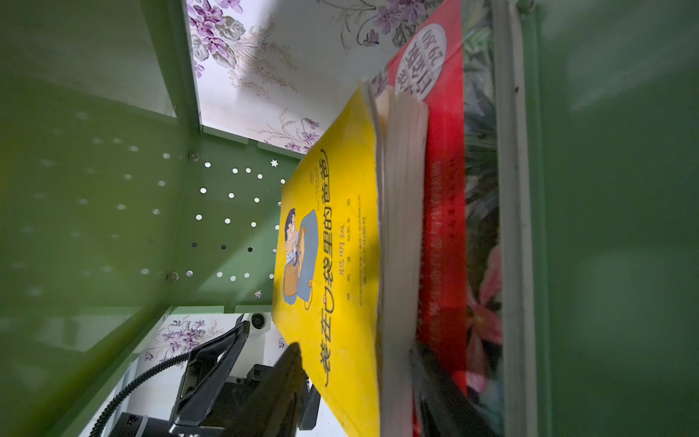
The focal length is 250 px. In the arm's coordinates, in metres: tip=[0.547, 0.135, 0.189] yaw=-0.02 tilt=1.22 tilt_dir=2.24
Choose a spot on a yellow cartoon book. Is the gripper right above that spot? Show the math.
Yellow cartoon book: at (332, 234)
Going straight down, the gripper lands at: (362, 356)
Error right in the image: about -0.025 m
Error up in the image: about 0.053 m
Image right, in the arm's axes = (cos(yaw), sin(yaw)) = (cos(-0.02), sin(-0.02)) = (1.000, -0.020)
Image up, in the arm's axes = (-sin(yaw), cos(yaw)) = (0.020, 1.000)
Move = error right * image right + error up * image up = -0.025 * (1.000, -0.020) + 0.053 * (0.020, 1.000) = (-0.024, 0.053) m
Goal = tip + move = (0.547, 0.135) + (-0.024, 0.053) = (0.523, 0.188) m
Length of the move = sqrt((-0.024)^2 + 0.053^2) = 0.058 m
Lined up (within 0.02 m)? 0.058 >= 0.02, so no
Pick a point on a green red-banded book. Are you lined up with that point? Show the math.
Green red-banded book: at (446, 211)
Going straight down, the gripper lands at: (362, 356)
Error right in the image: about 0.032 m
Error up in the image: about 0.050 m
Image right, in the arm's axes = (cos(yaw), sin(yaw)) = (cos(-0.02), sin(-0.02)) = (1.000, -0.020)
Image up, in the arm's axes = (-sin(yaw), cos(yaw)) = (0.020, 1.000)
Move = error right * image right + error up * image up = 0.032 * (1.000, -0.020) + 0.050 * (0.020, 1.000) = (0.033, 0.049) m
Goal = tip + move = (0.547, 0.135) + (0.033, 0.049) = (0.580, 0.184) m
Length of the move = sqrt(0.033^2 + 0.049^2) = 0.059 m
Lined up (within 0.02 m)? 0.059 >= 0.02, so no
